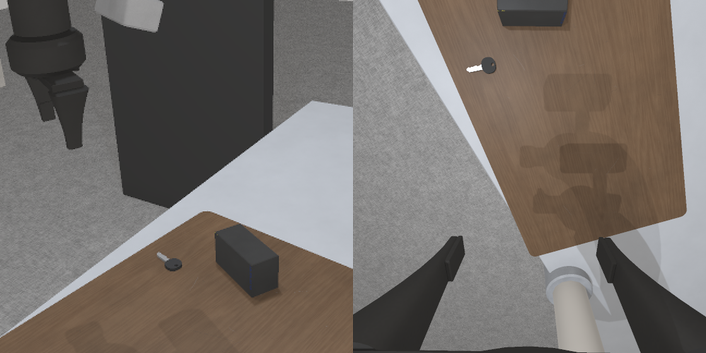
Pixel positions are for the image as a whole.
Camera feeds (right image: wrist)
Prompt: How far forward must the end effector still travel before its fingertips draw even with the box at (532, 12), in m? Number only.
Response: 0.17

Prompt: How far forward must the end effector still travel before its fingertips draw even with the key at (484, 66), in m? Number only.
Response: 0.21

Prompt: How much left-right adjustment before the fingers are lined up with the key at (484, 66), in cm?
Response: left by 6

